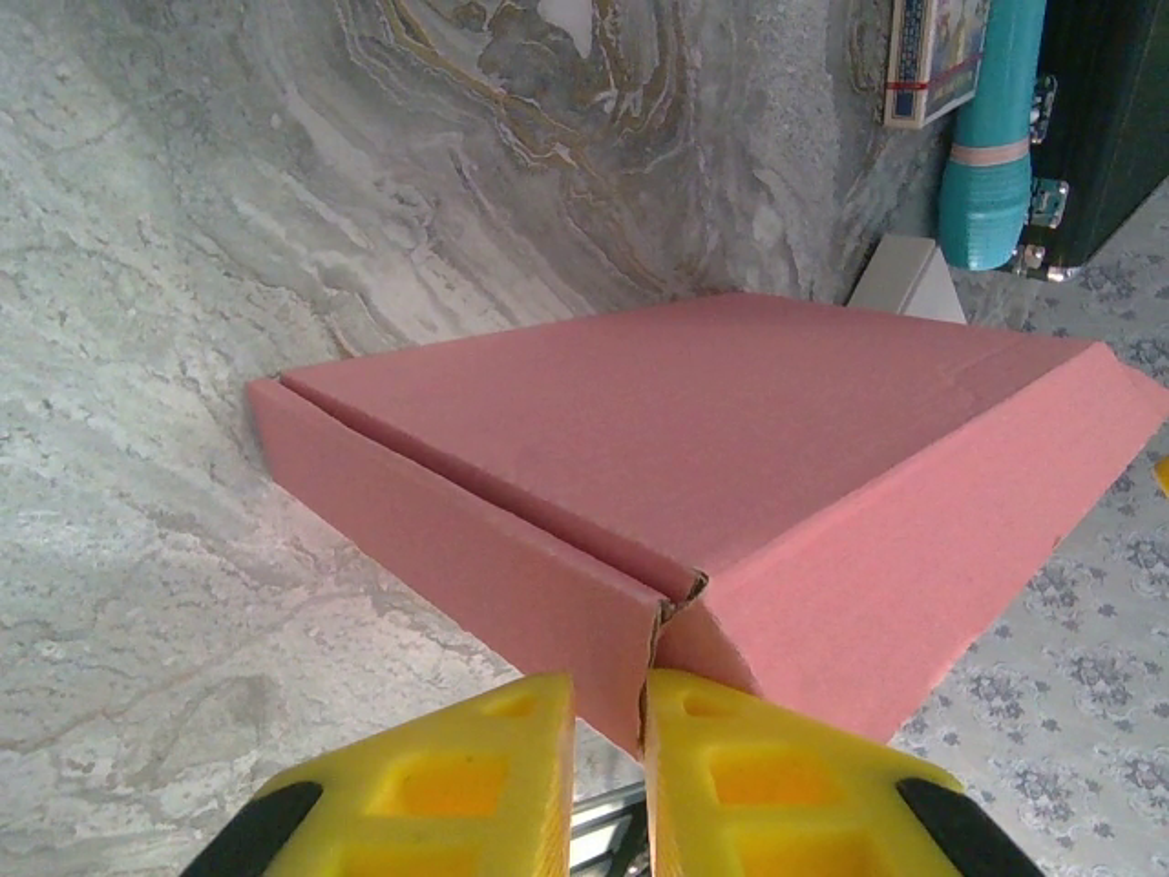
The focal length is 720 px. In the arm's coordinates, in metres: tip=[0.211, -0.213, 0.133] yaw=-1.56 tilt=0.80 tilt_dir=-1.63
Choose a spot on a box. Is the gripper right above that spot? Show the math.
Box: pixel (731, 441)
Where the gripper would land: (232, 419)
Error right in the image: about 0.055 m
Error up in the image: about 0.010 m, after correcting for the viewing angle (in raw pixels, the point is below the landing spot)
Image right, in the arm's axes = (cos(yaw), sin(yaw)) = (cos(-1.56), sin(-1.56)) = (0.011, -1.000)
Image up, in the arm's axes = (-sin(yaw), cos(yaw)) = (1.000, 0.011)
Move = error right * image right + error up * image up = 0.055 * (0.011, -1.000) + 0.010 * (1.000, 0.011) = (0.011, -0.055) m
New position = tip + move = (0.211, -0.213) + (0.011, -0.055) = (0.222, -0.268) m
Distance to move = sqrt(0.011^2 + (-0.055)^2) = 0.056 m
Lined up (within 0.02 m)? 0.056 >= 0.02, so no
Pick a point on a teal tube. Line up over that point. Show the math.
Teal tube: pixel (990, 128)
Where the gripper would land: (232, 419)
Error right in the image: about 0.373 m
Error up in the image: about 0.041 m
Image right, in the arm's axes = (cos(yaw), sin(yaw)) = (cos(-1.56), sin(-1.56)) = (0.011, -1.000)
Image up, in the arm's axes = (-sin(yaw), cos(yaw)) = (1.000, 0.011)
Move = error right * image right + error up * image up = 0.373 * (0.011, -1.000) + 0.041 * (1.000, 0.011) = (0.045, -0.373) m
New position = tip + move = (0.211, -0.213) + (0.045, -0.373) = (0.256, -0.586) m
Distance to move = sqrt(0.045^2 + (-0.373)^2) = 0.376 m
Lined up before moving (within 0.02 m)? 0.376 >= 0.02, so no
